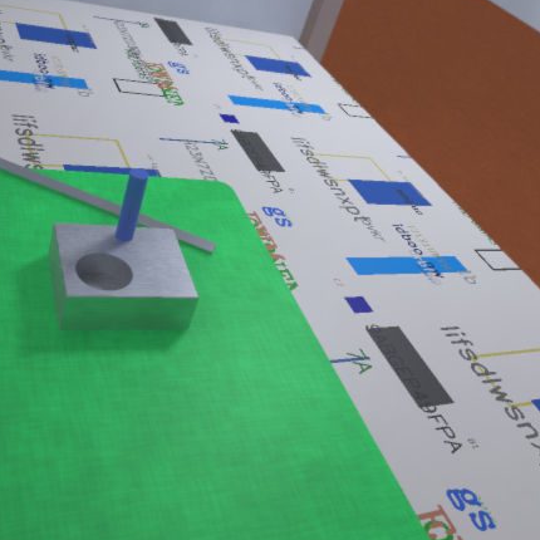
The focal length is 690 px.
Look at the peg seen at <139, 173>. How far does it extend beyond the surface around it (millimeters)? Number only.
49

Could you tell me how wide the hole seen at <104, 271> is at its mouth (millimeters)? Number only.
35

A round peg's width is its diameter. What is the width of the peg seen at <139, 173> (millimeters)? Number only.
12

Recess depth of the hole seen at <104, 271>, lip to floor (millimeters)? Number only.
16

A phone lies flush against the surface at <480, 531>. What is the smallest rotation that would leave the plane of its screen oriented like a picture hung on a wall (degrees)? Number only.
90

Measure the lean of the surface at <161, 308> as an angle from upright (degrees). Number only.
0

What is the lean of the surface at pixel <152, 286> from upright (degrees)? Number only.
90

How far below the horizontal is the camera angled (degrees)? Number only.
35

